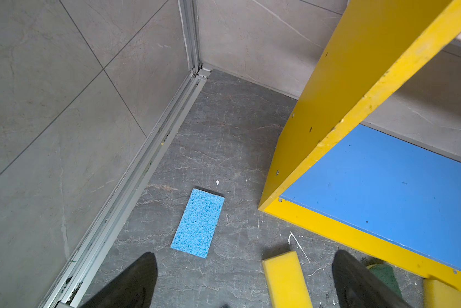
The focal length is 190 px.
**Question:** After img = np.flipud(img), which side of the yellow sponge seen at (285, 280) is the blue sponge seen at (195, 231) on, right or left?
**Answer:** left

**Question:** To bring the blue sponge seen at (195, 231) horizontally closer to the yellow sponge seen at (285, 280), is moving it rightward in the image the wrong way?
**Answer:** no

